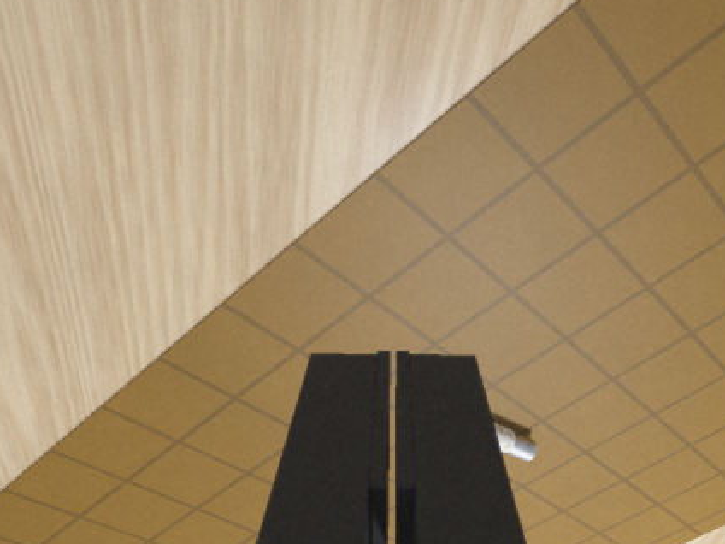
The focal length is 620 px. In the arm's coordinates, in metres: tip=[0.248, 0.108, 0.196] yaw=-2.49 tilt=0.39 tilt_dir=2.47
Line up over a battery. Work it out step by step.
Battery: pixel (515, 443)
Spot straight below the gripper: (363, 143)
Offset right in the image ≈ 0.064 m
Offset up in the image ≈ -0.152 m
Image right, in the arm's axes = (cos(yaw), sin(yaw)) = (cos(-2.49), sin(-2.49)) = (-0.795, -0.606)
Image up, in the arm's axes = (-sin(yaw), cos(yaw)) = (0.606, -0.795)
Move = offset right × image right + offset up × image up = 0.064 × (-0.795, -0.606) + (-0.152) × (0.606, -0.795) = (-0.143, 0.082) m
Goal = tip + move = (0.248, 0.108) + (-0.143, 0.082) = (0.105, 0.190) m
Length of the move = √((-0.143)² + 0.082²) = 0.165 m
Lined up before the move (within 0.02 m)? 0.165 ≥ 0.02, so no
